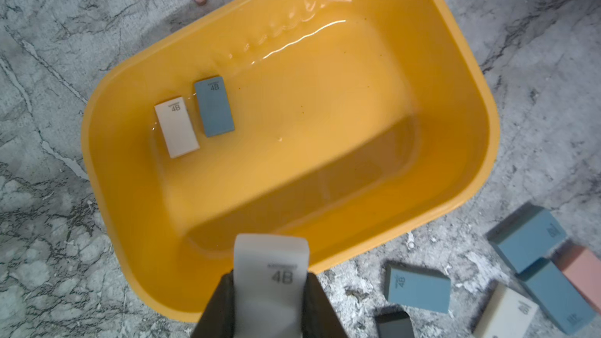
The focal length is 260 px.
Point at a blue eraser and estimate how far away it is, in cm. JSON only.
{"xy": [214, 106], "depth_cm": 21.4}
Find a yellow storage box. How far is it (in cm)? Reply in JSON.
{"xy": [447, 34], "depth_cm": 15.3}
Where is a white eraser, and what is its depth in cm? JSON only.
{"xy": [270, 263], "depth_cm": 7.8}
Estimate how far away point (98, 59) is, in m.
0.239
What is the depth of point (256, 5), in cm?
17.2
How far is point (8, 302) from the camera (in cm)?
23.7
